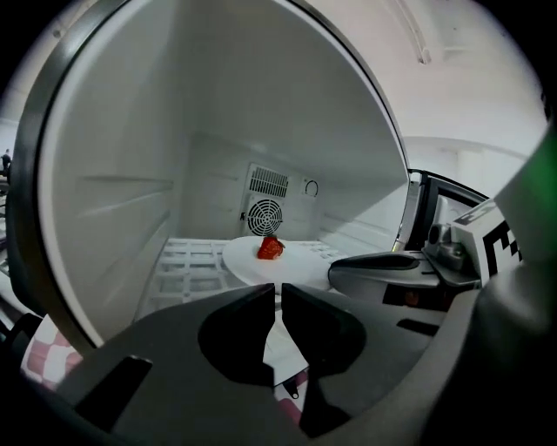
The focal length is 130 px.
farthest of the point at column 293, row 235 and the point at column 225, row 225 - the point at column 293, row 235
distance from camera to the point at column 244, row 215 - 25 cm
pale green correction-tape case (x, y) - no pale green correction-tape case in view
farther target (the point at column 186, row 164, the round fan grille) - the round fan grille
